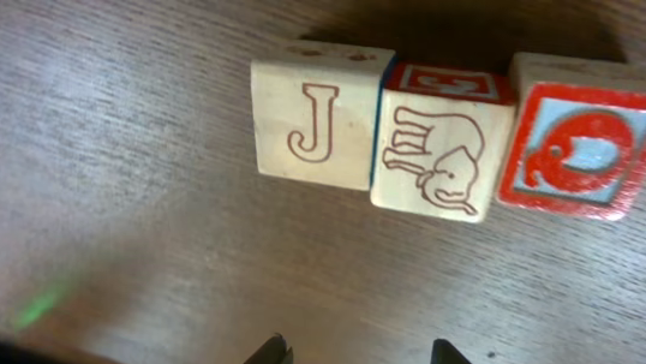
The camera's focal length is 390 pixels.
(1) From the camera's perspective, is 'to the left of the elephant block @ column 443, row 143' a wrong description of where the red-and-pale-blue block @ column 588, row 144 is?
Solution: yes
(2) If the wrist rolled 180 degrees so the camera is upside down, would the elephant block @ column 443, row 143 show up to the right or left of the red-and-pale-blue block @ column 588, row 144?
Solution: right
